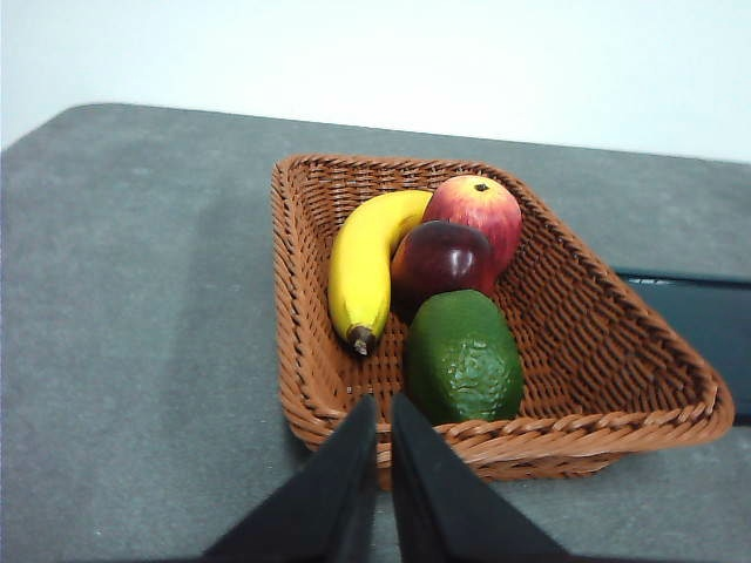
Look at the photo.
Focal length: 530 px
> How much space is there between your fingertips and the dark maroon fruit seen at (442,259)?
19.8 centimetres
> gripper has to go left to reach the brown wicker basket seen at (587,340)? (yes/no)
no
> Is the yellow banana left or right of the gripper, and by how much?
left 1.3 centimetres
> how much to nudge the hand left or right for the red-orange fruit seen at (475,211)
right 6.0 centimetres
> How far ahead of the fingertips is the red-orange fruit seen at (475,211), measured along the gripper's pointing direction?
24.2 centimetres
> If the hand keeps moving straight where it points, how far until the fingertips are level with the yellow banana?
20.2 centimetres
